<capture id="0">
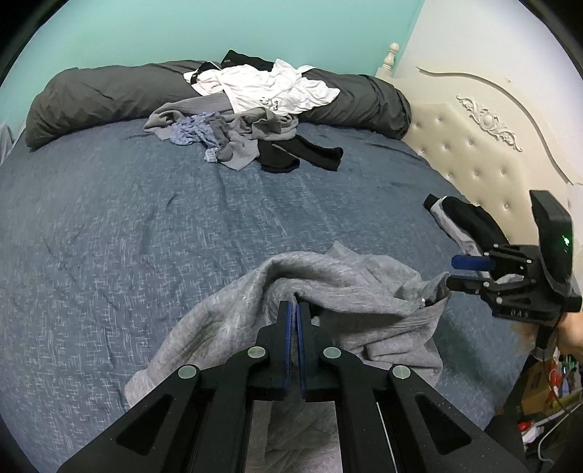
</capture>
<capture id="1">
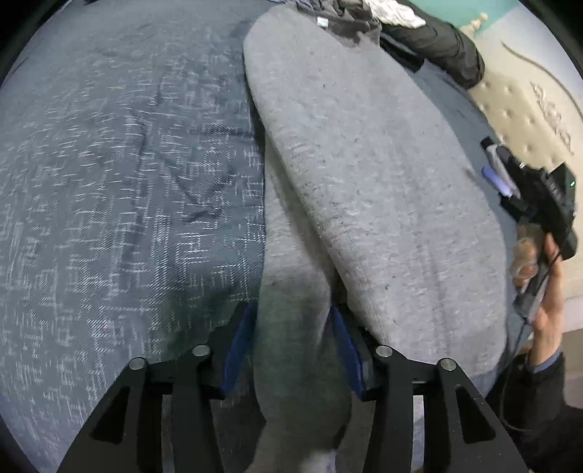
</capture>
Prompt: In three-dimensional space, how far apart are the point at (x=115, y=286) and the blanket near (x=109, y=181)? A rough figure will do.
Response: roughly 0.07m

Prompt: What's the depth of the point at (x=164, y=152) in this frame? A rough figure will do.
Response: roughly 0.13m

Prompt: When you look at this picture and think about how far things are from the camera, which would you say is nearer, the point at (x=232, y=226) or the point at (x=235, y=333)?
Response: the point at (x=235, y=333)

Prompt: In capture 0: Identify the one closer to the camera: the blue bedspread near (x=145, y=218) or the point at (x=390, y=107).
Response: the blue bedspread near (x=145, y=218)

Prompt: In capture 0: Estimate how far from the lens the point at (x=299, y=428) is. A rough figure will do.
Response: roughly 0.17m

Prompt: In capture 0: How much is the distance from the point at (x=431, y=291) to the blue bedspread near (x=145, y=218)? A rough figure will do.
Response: roughly 0.44m

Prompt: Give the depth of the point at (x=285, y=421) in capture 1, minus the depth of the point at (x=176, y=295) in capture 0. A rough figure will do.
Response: -0.17m

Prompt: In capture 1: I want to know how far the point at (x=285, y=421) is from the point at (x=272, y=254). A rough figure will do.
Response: roughly 0.10m

